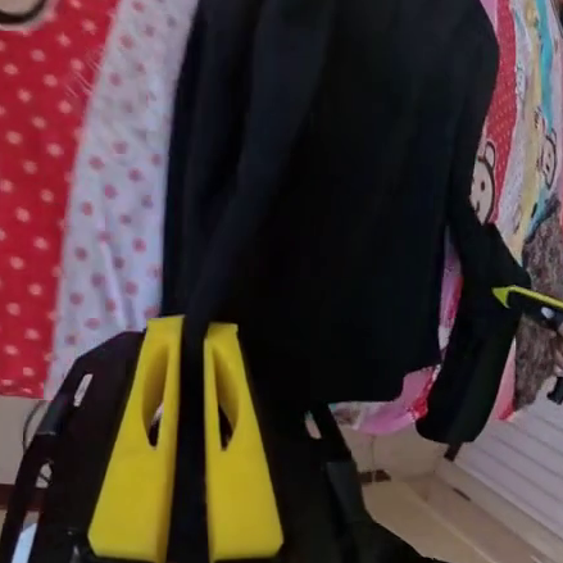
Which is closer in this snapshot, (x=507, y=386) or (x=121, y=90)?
(x=121, y=90)

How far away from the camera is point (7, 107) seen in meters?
0.18

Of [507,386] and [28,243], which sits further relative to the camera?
[507,386]

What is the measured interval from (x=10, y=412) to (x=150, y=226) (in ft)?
3.05

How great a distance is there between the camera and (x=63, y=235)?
0.727ft

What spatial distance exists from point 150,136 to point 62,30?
107mm

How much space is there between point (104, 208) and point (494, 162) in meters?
0.69

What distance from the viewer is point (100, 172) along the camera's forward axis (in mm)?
231

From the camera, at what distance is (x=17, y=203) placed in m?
0.20

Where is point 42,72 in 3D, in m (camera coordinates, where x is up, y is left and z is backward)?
(0.154, 0.154, -0.193)

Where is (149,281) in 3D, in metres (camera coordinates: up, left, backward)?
(0.001, 0.103, -0.270)

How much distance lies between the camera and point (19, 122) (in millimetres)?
190

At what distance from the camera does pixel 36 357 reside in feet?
0.74

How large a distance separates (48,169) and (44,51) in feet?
0.29

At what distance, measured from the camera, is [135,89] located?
0.24 m

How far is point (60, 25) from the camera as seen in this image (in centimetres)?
19.3

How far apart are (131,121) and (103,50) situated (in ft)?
0.20

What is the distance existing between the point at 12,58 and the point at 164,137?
0.13m

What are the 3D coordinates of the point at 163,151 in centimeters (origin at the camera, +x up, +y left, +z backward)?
(10.1, 8.5, -25.8)

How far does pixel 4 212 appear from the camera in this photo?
0.19 metres
